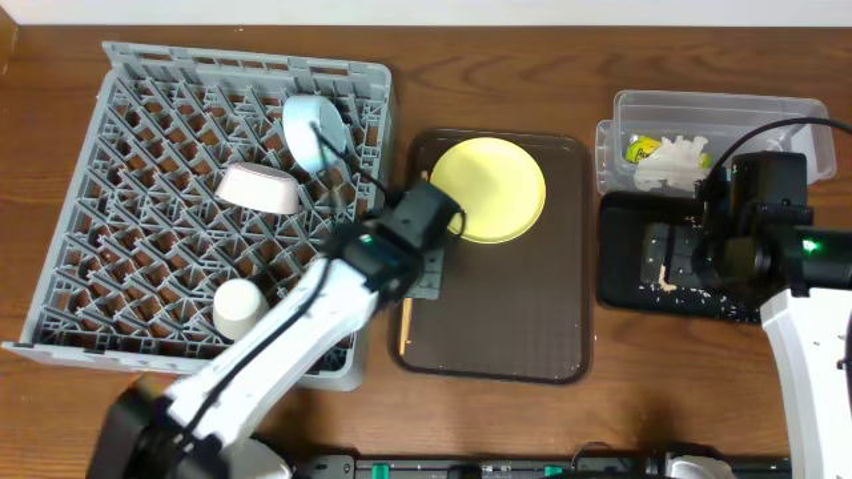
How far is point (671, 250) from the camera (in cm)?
65.6
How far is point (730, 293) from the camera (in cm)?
65.2
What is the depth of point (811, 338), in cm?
44.6
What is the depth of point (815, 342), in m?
0.444
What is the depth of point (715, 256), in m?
0.601
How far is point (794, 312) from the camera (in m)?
0.457
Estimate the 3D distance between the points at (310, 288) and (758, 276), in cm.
36.7
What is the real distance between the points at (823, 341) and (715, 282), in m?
0.176
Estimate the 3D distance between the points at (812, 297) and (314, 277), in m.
0.389
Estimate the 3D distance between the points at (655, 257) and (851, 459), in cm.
29.8
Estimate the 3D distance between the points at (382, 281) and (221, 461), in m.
0.193
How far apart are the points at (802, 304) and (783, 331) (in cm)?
2.8
